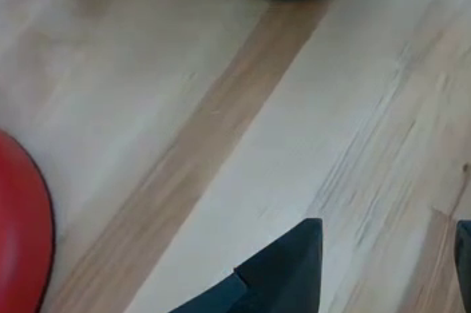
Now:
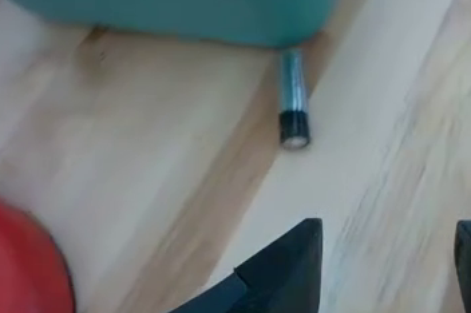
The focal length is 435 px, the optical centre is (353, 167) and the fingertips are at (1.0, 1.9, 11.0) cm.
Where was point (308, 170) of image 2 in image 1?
[297, 115]
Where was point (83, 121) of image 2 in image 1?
[75, 51]
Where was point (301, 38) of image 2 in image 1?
out of view
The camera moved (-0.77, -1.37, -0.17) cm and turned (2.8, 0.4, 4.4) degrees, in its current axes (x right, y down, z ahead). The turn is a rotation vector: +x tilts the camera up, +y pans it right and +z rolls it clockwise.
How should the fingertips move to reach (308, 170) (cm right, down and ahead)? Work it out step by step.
Same point in image 1: (297, 115)
Lens distortion: small
Without the rotation = (297, 115) rotated by (-2.8, -0.4, -4.4) degrees = (291, 141)
Shift in y = 141 - 170 = -29 px
Pixels from centre = 141 - 167 = -26 px
Depth = (focal length · move down - pixels from centre · move ahead) / shift = (435 · (-1.37) - (-26) · (-0.17)) / (-29) = (-595.95 - 4.42) / (-29) = -600.37 / (-29) = 20.7 cm
Right of the camera = (x - centre x) · depth / focal length = (308 - 353) · 20.7 / 435 = -2.1 cm
Down from the camera = (y - centre y) · depth / focal length = (170 - 167) · 20.7 / 435 = 0.1 cm
Offset = (right, down, depth) - fingertips = (-2.1, 0.1, 20.7) - (1.0, 1.9, 11.0) = (-3.1, -1.8, 9.7) cm
Between the fingers? no
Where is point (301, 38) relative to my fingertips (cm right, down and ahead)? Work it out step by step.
Same point in image 1: out of view, so can't triangulate
Estimated depth ≈ 21.4 cm
Right of the camera = (x - centre x) · depth / focal length = (301 - 353) · 21.4 / 435 = -2.6 cm
Down from the camera = (y - centre y) · depth / focal length = (38 - 167) · 21.4 / 435 = -6.3 cm
Offset = (right, down, depth) - fingertips = (-2.6, -6.3, 21.4) - (1.0, 1.9, 11.0) = (-3.6, -8.2, 10.4) cm
Between the fingers? no
